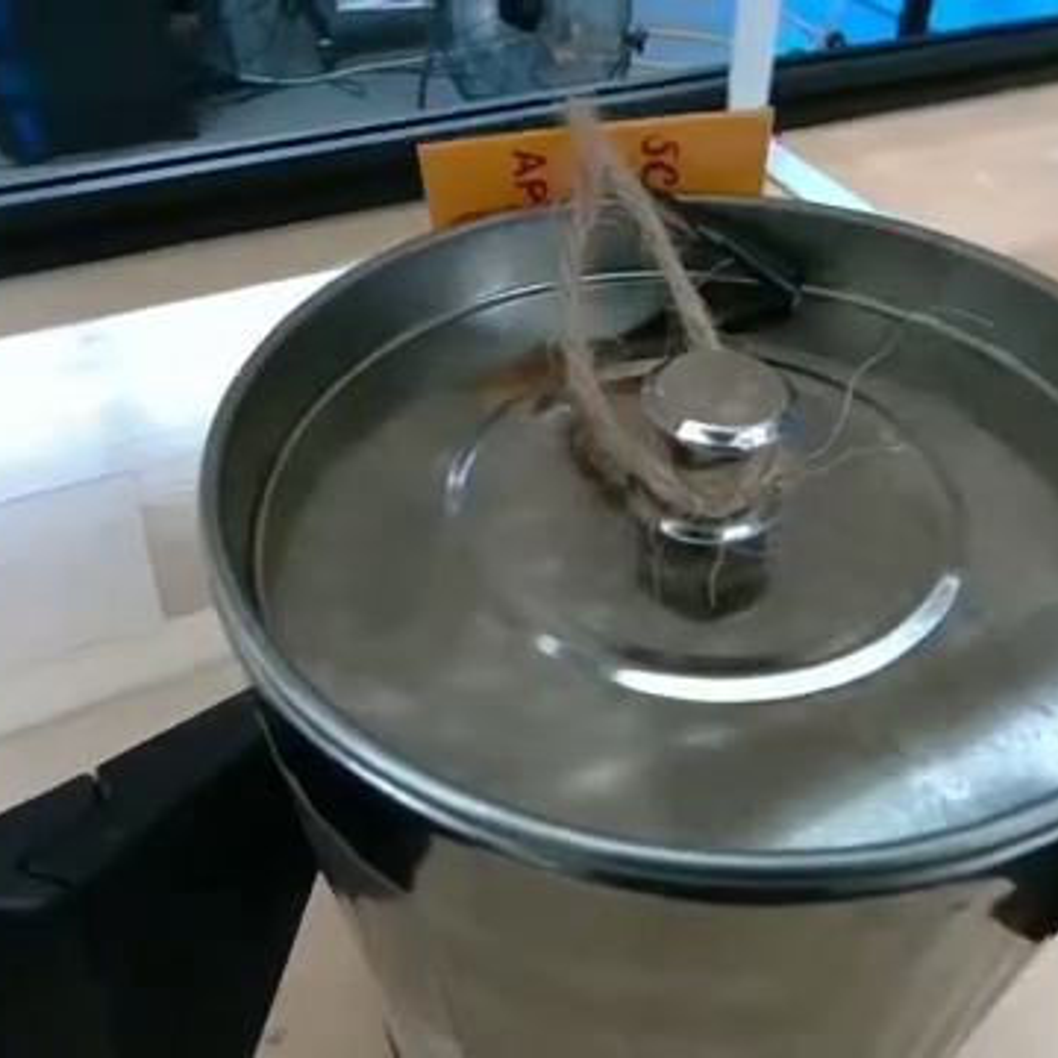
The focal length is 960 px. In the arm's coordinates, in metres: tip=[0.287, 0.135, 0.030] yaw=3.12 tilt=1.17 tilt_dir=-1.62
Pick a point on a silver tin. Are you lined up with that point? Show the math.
Silver tin: at (724, 636)
Spot straight below the gripper: (666, 705)
Offset right in the picture: about 0.002 m
Offset up in the picture: about -0.010 m (measured in the arm's xy plane; from this camera angle, the point appears above the landing spot)
Picture right, in the arm's axes = (cos(yaw), sin(yaw)) = (cos(3.12), sin(3.12)) = (-1.000, 0.022)
Picture up, in the arm's axes = (-sin(yaw), cos(yaw)) = (-0.022, -1.000)
Move = offset right * picture right + offset up * picture up = 0.002 * (-1.000, 0.022) + (-0.010) * (-0.022, -1.000) = (-0.002, 0.010) m
Goal = tip + move = (0.287, 0.135) + (-0.002, 0.010) = (0.285, 0.145) m
Length of the move = sqrt((-0.002)^2 + 0.010^2) = 0.010 m
Lined up (within 0.02 m)? 0.010 < 0.02, so yes
